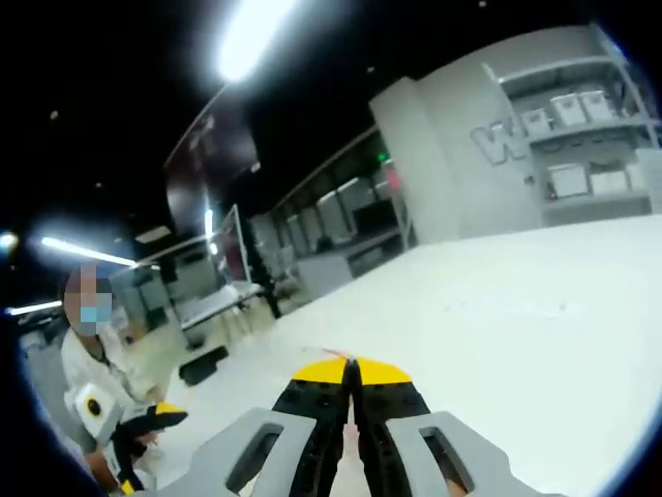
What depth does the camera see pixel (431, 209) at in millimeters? 2532
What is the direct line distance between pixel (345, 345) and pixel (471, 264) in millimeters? 429
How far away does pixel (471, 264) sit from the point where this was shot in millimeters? 568
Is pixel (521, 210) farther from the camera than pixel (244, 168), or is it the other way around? pixel (521, 210)
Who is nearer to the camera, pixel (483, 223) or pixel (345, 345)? pixel (345, 345)
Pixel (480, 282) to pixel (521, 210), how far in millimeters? 2091
